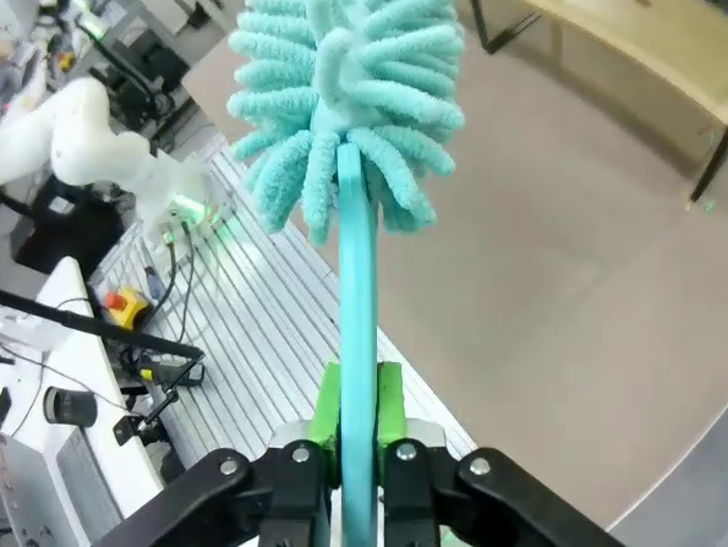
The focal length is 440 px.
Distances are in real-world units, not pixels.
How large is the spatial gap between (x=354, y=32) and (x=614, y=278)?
1.617 ft

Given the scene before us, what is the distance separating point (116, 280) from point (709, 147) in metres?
1.257

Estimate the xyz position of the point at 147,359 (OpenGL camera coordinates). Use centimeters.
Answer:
(-47.6, -18.9, -88.2)

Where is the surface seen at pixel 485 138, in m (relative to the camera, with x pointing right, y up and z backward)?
(0.177, 0.196, -0.608)

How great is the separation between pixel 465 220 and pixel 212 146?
28.43 inches

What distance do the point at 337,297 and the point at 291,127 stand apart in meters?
0.664

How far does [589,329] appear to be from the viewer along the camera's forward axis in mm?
481

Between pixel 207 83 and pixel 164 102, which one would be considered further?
pixel 164 102

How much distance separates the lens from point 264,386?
2.551ft

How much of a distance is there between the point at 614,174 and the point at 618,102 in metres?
0.128

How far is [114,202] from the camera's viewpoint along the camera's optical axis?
222.9 cm

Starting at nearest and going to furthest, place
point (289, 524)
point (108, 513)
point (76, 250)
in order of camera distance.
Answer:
point (289, 524) → point (108, 513) → point (76, 250)

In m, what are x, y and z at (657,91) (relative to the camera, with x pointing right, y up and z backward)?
(0.445, 0.275, -0.525)

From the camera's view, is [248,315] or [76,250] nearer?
[248,315]

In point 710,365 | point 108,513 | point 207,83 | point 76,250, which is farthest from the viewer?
point 76,250

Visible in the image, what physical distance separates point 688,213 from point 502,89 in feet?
1.091

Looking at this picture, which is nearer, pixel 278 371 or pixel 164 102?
pixel 278 371

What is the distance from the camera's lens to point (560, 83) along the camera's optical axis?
58.9cm

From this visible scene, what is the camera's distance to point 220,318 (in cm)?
85.9

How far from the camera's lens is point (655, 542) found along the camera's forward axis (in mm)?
939

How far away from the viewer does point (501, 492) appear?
8.8 centimetres

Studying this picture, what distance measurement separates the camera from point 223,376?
32.11 inches

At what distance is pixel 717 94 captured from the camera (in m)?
0.339
